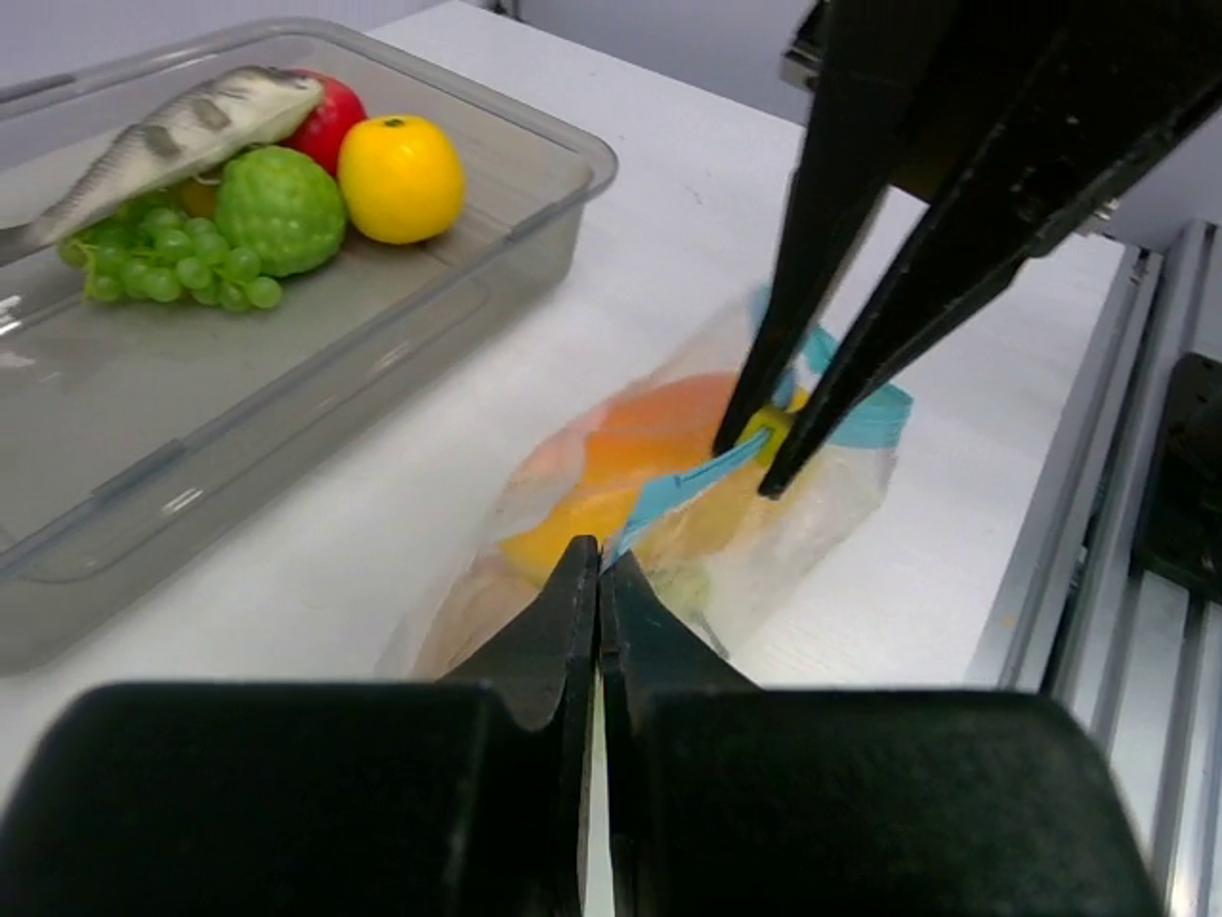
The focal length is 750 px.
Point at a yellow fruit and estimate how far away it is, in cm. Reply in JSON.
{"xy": [401, 167], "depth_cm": 45.4}
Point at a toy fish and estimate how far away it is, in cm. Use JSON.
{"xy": [252, 106], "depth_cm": 43.3}
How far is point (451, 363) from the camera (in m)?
0.439
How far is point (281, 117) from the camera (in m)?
0.447
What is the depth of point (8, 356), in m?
0.413
